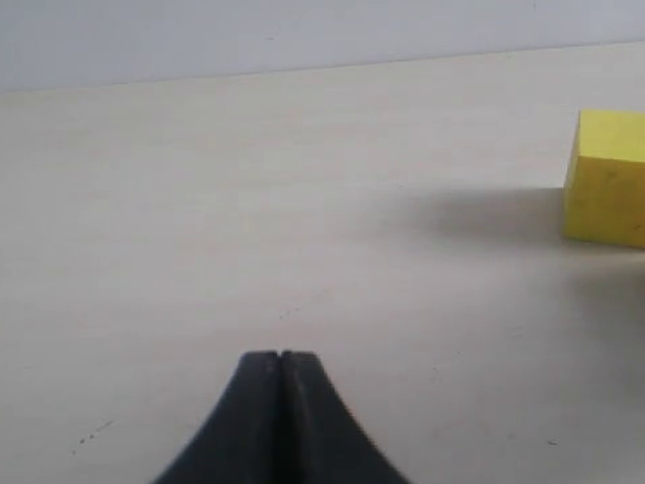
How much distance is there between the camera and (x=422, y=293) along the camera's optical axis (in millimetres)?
388

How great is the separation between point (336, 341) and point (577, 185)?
170mm

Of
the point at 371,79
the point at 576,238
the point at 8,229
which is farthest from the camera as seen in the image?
the point at 371,79

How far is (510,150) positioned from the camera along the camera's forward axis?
0.511m

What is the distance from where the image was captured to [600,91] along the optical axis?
1.900ft

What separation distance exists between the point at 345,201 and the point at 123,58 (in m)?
0.315

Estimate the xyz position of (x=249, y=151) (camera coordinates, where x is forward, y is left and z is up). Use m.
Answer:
(0.530, 0.059, 0.073)

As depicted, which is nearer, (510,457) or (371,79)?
(510,457)

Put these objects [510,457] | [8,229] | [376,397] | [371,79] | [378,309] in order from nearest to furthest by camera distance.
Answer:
[510,457]
[376,397]
[378,309]
[8,229]
[371,79]

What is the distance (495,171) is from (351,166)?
0.105 metres

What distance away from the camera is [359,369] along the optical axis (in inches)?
13.54

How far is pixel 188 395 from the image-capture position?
1.096 feet

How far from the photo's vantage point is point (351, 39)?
642 millimetres

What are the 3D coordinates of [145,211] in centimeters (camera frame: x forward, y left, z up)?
(46.9, 12.8, 2.2)

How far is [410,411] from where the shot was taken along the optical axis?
0.323m

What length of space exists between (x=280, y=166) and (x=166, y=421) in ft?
0.797

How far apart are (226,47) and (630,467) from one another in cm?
50.1

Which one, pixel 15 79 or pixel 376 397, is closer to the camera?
pixel 376 397

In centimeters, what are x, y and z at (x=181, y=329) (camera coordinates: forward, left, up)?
(37.1, 8.0, -5.0)

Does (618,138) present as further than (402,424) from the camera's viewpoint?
Yes

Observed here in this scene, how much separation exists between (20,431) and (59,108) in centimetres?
38.2

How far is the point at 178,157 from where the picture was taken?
530 mm

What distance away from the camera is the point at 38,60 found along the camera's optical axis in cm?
63.7
